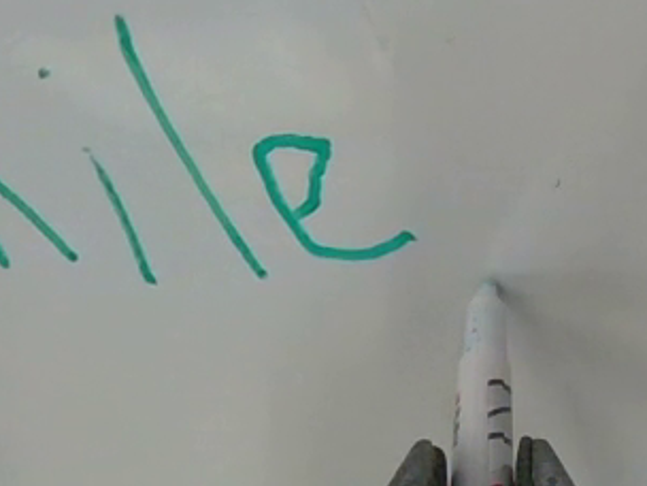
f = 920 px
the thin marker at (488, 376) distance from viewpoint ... 16.0 cm.
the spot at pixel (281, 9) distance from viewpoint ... 18.4 cm.
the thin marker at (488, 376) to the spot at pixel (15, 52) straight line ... 11.9 cm.
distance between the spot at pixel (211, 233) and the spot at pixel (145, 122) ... 2.9 cm.
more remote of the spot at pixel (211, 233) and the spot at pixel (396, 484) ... The spot at pixel (211, 233).
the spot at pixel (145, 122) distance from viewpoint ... 20.9 cm.
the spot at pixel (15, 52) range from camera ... 20.9 cm.
